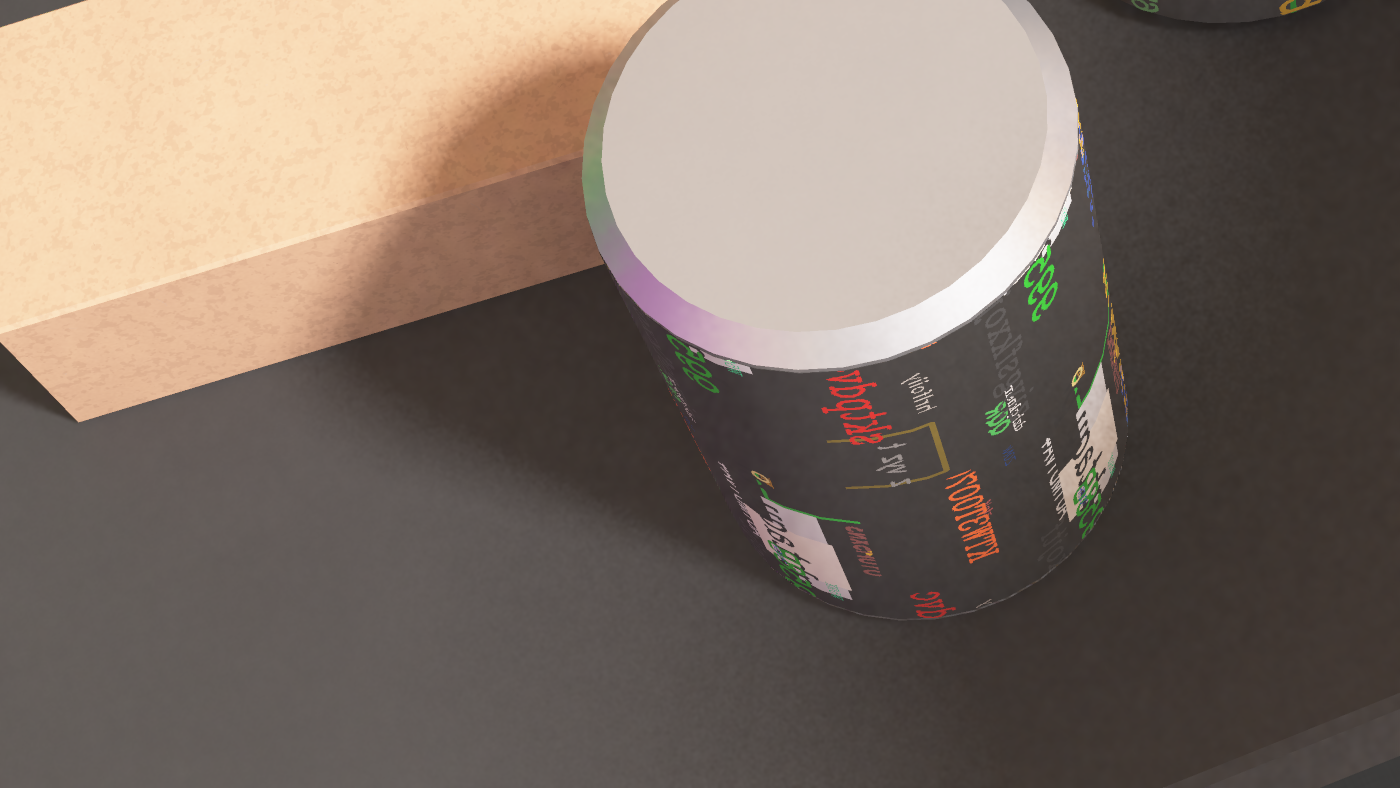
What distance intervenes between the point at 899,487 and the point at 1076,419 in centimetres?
3.5

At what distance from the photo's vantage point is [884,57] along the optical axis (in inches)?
16.37

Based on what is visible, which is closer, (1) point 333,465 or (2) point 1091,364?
(2) point 1091,364

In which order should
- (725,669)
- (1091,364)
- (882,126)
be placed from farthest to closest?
1. (725,669)
2. (1091,364)
3. (882,126)

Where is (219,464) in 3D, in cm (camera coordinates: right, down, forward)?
(-9.1, 1.3, 53.8)

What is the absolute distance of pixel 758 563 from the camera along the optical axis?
19.93 inches

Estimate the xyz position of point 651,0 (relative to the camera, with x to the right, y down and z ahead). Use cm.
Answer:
(-0.9, -7.1, 51.4)

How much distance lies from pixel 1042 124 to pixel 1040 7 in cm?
14.3

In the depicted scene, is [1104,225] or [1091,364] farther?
[1104,225]

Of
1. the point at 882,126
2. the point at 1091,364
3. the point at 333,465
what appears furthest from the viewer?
the point at 333,465

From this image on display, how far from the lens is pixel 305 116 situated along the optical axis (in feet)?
1.702

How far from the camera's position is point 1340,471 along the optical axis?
49.1 centimetres

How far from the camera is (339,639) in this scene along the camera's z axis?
0.517m

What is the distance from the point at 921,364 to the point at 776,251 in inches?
1.04

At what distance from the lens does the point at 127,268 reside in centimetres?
51.3

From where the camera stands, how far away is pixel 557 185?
1.675ft

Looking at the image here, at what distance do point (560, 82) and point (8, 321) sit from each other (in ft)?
0.358

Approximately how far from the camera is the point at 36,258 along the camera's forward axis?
518mm

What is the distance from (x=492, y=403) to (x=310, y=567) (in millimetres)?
46

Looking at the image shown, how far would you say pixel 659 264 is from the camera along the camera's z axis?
1.342ft

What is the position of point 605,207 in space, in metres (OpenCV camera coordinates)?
(-0.014, -0.027, 0.416)

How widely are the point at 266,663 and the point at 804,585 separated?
0.102 meters
